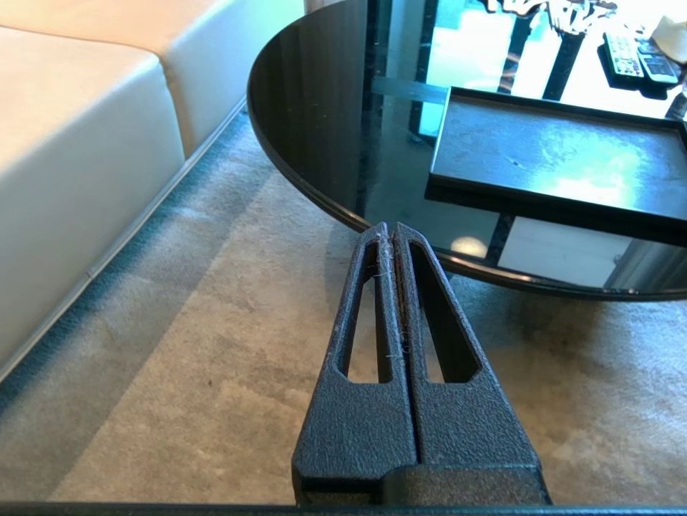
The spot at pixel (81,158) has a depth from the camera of 788 mm.
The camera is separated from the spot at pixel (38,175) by 710 mm.
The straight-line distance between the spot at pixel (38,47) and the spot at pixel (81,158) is 316 mm.
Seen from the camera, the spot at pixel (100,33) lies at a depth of 979 mm.
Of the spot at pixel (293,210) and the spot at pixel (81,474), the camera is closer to the spot at pixel (81,474).
